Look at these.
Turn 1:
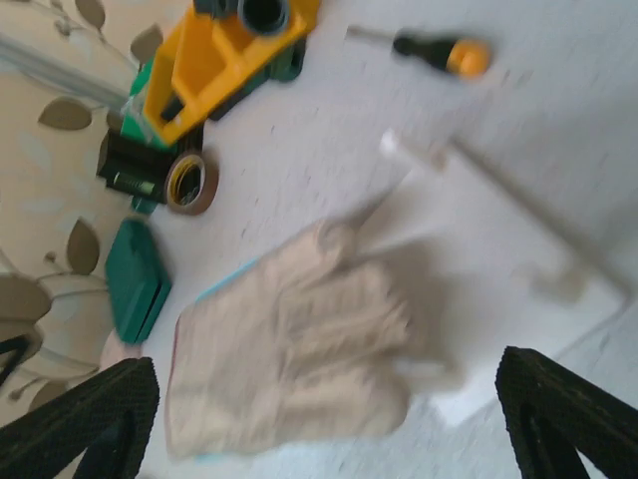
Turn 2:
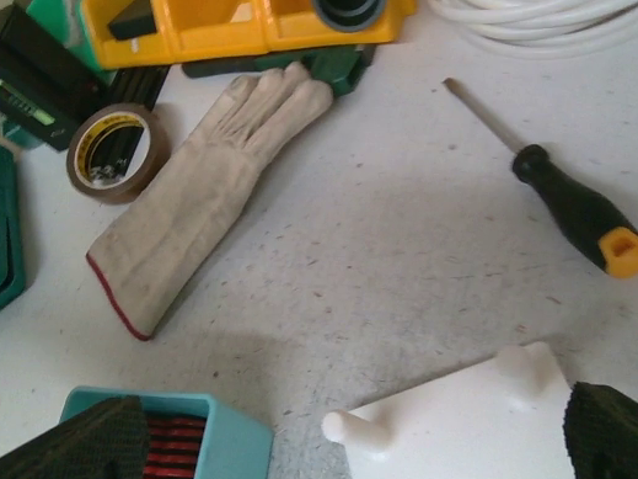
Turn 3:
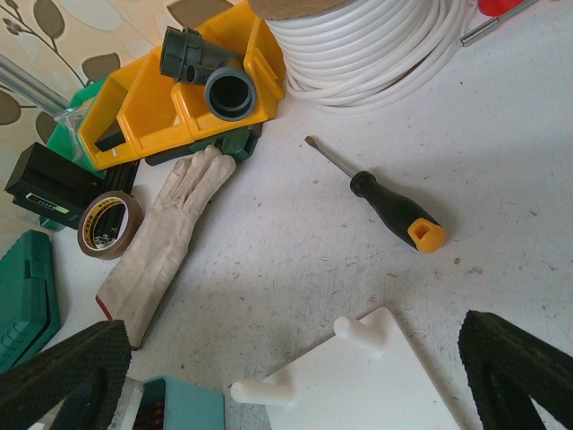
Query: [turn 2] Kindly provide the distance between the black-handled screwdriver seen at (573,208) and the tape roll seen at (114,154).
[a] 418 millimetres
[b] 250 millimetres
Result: a
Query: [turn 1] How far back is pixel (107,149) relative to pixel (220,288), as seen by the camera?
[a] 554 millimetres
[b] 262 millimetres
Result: b
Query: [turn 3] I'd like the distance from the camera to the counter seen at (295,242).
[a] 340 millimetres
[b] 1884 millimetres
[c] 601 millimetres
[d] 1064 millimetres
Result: a
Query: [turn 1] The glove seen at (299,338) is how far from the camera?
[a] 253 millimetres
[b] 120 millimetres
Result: a
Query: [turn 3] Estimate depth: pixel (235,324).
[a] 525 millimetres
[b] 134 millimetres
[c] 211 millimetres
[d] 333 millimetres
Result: d
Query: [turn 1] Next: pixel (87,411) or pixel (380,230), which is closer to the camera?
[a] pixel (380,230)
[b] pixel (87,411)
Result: b
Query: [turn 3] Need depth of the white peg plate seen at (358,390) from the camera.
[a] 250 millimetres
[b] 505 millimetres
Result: a
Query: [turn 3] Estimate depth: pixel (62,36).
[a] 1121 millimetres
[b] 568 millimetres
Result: b
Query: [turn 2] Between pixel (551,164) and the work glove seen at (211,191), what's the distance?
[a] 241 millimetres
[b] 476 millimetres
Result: a
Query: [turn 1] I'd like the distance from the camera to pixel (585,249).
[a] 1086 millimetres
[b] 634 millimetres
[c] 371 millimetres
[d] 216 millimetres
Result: d
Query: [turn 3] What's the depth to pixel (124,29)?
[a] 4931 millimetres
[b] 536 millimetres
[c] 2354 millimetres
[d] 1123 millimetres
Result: b
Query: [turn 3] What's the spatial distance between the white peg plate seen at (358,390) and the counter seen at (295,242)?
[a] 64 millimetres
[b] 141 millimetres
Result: b
